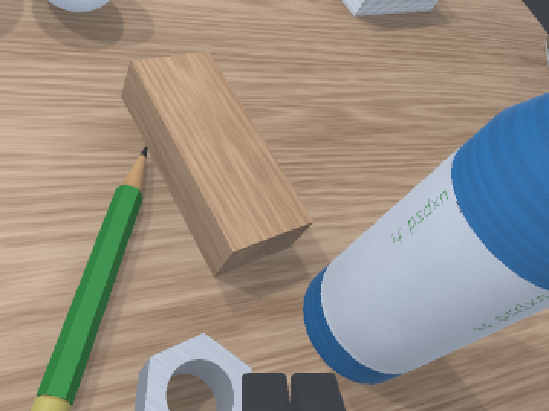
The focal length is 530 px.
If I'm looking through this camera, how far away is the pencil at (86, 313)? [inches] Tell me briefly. The camera is separated from the pencil at (86, 313) by 6.4 inches.
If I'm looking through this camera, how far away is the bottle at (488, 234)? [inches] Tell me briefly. The camera is separated from the bottle at (488, 234) by 5.1 inches.
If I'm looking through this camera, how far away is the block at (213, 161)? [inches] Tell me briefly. The camera is separated from the block at (213, 161) by 7.8 inches.
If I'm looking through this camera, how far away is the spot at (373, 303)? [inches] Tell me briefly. The camera is separated from the spot at (373, 303) by 6.7 inches.
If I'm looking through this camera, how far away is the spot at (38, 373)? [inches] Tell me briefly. The camera is separated from the spot at (38, 373) by 6.3 inches.
